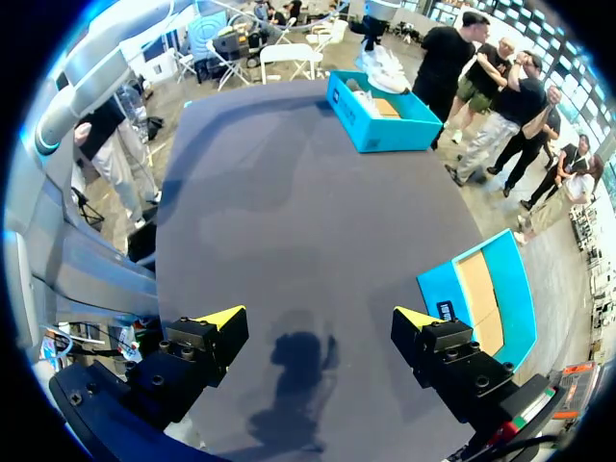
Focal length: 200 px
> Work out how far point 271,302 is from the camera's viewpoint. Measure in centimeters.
40.7 cm.
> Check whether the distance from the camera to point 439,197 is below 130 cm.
Yes.
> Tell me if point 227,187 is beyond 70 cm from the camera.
No.
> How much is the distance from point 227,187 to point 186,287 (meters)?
0.287 m.
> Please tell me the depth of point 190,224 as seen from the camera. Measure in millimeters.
453 mm.
